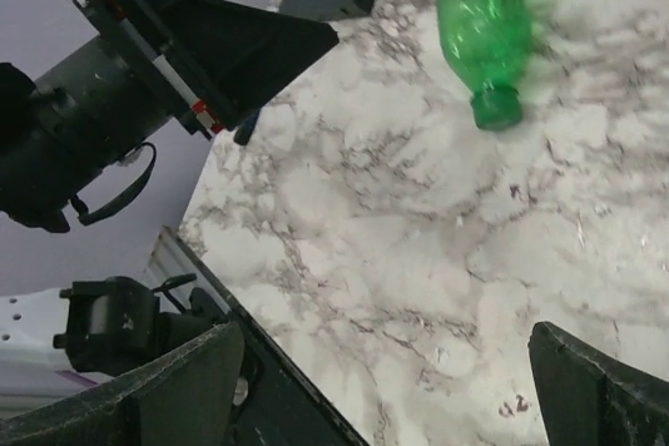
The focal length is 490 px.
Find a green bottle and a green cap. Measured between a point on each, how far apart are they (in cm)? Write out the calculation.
Green bottle: at (484, 16), depth ≈ 30.8 cm
Green cap: at (495, 104), depth ≈ 31.7 cm
Offset across the image ≈ 5.4 cm
Depth offset = 31.7 - 30.8 = 0.9 cm
Total distance = sqrt(offset across the image^2 + depth offset^2) = sqrt(5.4^2 + 0.9^2) = 5.5 cm
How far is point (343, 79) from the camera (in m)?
0.494
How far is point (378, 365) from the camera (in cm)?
37.3
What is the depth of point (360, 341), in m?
0.393
